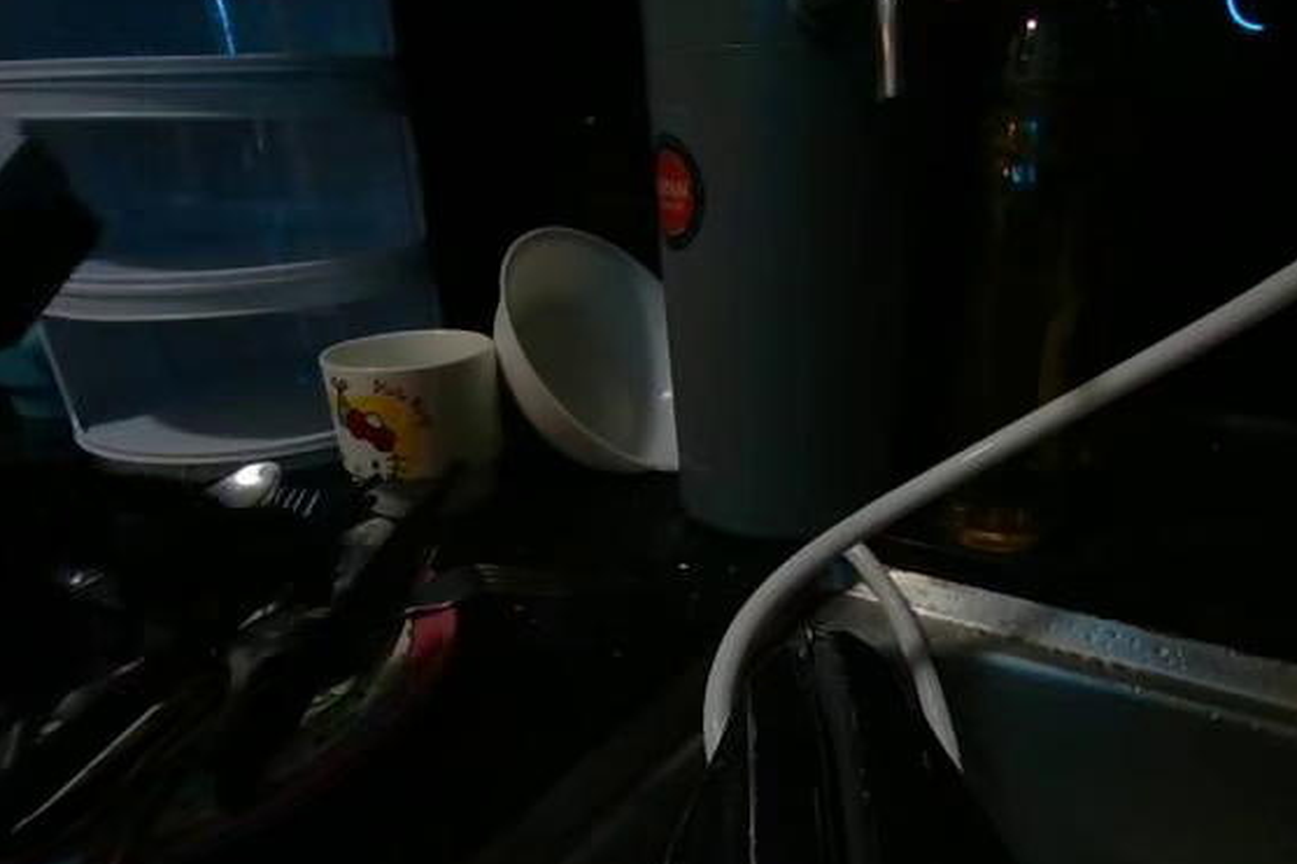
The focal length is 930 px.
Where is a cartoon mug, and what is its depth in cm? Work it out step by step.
Location: (410, 394)
Opposite edges: (334, 418), (497, 391)
Apparent span = √((497 − 334)² + (418 − 391)²) = 165 px
True span ≈ 7.7 cm
Distance from the camera = focal length × true span ÷ apparent span = 930 × 7.7 ÷ 165 = 43.4 cm
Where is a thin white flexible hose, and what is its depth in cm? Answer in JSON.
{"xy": [904, 620], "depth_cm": 41.2}
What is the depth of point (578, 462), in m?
0.492
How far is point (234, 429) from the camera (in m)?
0.539
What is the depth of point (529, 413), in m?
0.469
